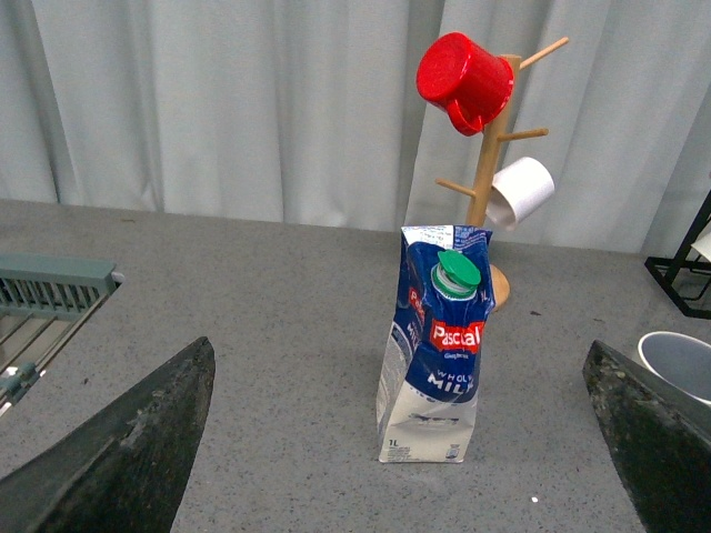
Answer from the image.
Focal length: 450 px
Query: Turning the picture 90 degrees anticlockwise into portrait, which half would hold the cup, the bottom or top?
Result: top
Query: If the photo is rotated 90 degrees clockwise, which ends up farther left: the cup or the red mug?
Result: the cup
